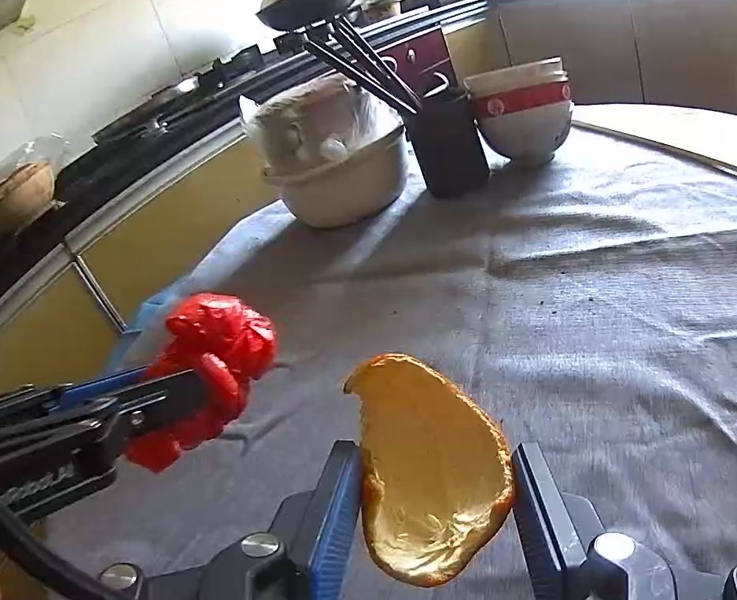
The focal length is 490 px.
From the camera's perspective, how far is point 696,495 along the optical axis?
0.174 meters

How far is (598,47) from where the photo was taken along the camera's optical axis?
1200mm

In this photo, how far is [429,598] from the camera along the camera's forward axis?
192 millimetres

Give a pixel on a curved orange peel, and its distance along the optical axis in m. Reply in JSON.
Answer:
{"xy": [431, 472], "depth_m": 0.112}

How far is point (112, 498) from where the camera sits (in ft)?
1.069

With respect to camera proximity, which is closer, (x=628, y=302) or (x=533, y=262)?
(x=628, y=302)

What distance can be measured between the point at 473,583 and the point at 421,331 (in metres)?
0.191

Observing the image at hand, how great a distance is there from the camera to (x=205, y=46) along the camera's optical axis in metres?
1.232

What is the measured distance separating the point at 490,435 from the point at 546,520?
37 millimetres

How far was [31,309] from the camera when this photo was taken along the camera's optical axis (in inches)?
21.12

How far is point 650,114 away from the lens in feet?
1.752

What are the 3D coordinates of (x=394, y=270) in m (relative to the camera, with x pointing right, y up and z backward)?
(0.023, 0.026, -0.432)

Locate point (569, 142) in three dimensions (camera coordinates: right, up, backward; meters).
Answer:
(0.241, 0.196, -0.535)

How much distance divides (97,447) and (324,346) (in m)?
0.266

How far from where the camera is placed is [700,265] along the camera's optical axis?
29.0 centimetres

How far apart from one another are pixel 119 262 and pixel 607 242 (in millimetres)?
618

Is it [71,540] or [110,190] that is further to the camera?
[110,190]

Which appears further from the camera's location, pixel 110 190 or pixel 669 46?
pixel 669 46
